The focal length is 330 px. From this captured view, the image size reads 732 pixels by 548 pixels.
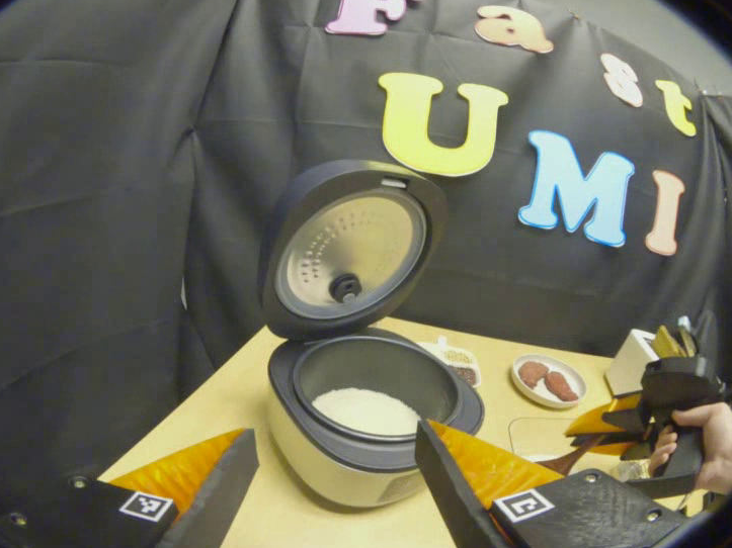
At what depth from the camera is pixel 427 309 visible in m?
0.95

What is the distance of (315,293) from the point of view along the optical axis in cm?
43.0

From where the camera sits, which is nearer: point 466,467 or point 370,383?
point 466,467

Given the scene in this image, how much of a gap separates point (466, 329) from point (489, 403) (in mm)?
368

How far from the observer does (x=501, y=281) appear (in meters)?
0.90

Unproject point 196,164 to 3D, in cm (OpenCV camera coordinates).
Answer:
(-51.5, -39.7, 85.5)

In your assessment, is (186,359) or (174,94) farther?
(186,359)

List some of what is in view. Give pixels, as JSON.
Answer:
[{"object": "wooden table", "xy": [305, 541]}, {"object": "rice cooker", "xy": [363, 429]}]

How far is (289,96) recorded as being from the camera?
80.9 centimetres

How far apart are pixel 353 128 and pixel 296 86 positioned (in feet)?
0.80

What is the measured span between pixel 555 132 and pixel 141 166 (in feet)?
3.83

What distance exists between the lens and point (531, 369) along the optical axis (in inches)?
29.00

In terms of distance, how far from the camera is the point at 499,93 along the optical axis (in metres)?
0.74

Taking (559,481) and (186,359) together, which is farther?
(186,359)

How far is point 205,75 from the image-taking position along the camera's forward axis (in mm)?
761

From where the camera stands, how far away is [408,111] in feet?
2.60

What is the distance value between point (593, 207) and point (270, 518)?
45.06 inches

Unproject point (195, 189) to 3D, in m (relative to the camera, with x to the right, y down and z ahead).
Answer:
(-0.527, -0.310, 0.886)
